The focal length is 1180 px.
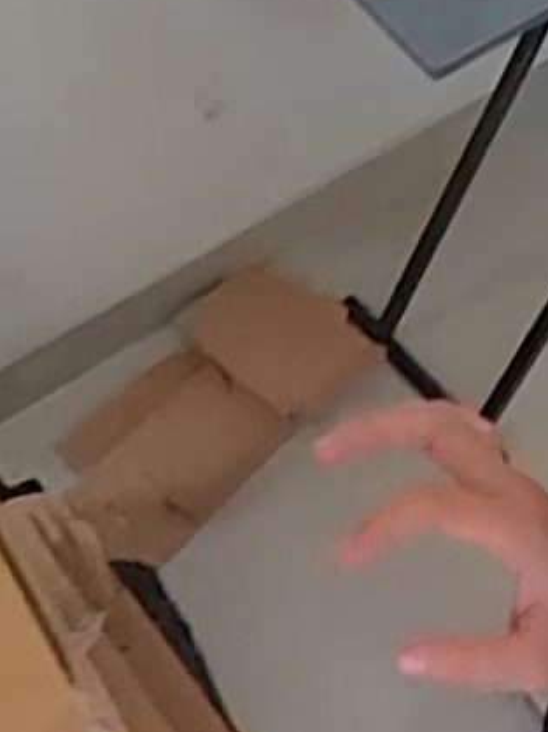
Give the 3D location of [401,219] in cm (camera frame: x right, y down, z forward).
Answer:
(17.2, -19.6, 158.3)

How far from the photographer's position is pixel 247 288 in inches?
63.01

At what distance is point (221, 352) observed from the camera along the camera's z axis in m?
1.562

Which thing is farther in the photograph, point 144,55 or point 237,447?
point 237,447

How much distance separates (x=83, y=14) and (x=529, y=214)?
1.984ft

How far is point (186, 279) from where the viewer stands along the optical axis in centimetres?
156.6

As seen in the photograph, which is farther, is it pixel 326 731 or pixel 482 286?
pixel 326 731

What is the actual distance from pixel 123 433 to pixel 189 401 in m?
0.094

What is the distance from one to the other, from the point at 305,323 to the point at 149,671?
0.583 m

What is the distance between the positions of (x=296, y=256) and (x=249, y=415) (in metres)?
0.227

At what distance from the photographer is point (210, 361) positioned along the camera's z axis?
1.545m

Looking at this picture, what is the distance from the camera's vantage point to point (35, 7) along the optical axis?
116.0 cm

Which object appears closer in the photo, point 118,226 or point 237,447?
point 118,226

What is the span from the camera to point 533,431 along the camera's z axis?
1595 millimetres

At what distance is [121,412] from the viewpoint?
150.9cm

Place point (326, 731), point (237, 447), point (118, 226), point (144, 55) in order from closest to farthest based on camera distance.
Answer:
point (144, 55) → point (118, 226) → point (237, 447) → point (326, 731)

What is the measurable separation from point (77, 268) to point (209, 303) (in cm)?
21.4

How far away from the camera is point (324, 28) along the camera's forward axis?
4.283ft

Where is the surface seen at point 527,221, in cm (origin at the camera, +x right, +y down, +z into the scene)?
(32.2, -18.3, 148.8)

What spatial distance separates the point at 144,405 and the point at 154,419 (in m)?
0.022

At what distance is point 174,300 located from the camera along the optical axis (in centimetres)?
160.3

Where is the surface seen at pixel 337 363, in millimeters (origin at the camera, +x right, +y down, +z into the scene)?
(84, -3, 1567)

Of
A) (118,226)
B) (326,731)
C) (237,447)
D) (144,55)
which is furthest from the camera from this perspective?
(326,731)
